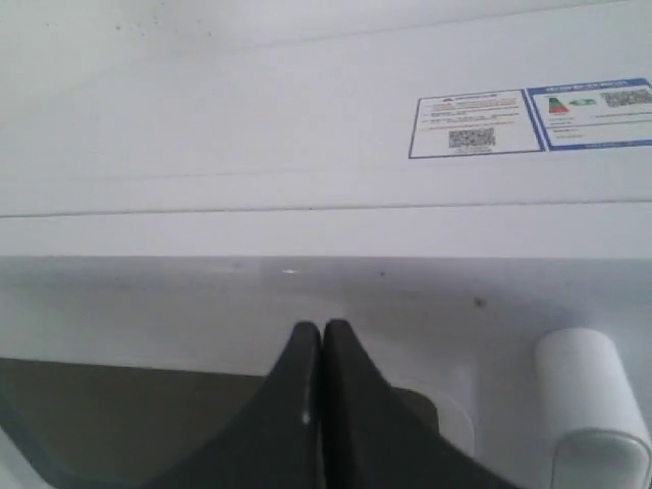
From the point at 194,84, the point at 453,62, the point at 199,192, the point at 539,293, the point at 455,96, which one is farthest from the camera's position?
the point at 194,84

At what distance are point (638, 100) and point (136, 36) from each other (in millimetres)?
396

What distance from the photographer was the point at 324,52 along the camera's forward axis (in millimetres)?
360

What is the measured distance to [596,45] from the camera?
266 millimetres

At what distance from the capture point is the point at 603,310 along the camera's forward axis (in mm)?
125

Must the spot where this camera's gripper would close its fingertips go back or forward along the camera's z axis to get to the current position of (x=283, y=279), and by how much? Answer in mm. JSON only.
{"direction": "forward", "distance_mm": 24}

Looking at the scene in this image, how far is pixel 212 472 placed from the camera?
6.1 centimetres

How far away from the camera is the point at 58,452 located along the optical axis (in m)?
0.267

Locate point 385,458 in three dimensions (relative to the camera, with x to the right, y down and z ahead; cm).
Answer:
(0.8, 3.0, 6.5)

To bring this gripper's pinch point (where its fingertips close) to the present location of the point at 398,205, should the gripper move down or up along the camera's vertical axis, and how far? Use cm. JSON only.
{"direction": "up", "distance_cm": 3.8}

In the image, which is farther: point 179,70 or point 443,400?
point 179,70

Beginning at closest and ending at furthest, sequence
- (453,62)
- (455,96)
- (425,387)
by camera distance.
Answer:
(425,387) → (455,96) → (453,62)

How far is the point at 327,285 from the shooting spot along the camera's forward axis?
0.464ft

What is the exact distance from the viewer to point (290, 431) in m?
0.072

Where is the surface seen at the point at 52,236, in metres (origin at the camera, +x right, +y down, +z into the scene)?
(-0.093, 0.005, 0.174)

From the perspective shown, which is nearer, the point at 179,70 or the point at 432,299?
the point at 432,299

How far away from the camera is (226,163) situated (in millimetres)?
210

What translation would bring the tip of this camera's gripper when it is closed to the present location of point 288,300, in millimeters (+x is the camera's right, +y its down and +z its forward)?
(-10, -9, 27)

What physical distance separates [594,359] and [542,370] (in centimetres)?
1.2

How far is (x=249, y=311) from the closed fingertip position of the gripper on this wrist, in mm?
41

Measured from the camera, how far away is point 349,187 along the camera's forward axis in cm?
17.4

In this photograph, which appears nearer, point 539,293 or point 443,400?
point 539,293

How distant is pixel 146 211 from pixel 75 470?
183 millimetres

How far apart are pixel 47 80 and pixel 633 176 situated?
1.653 feet

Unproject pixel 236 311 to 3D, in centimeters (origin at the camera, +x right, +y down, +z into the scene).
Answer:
(-2.7, 2.7, 15.5)

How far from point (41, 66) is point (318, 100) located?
1.147 ft

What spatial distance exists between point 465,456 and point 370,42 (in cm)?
34.0
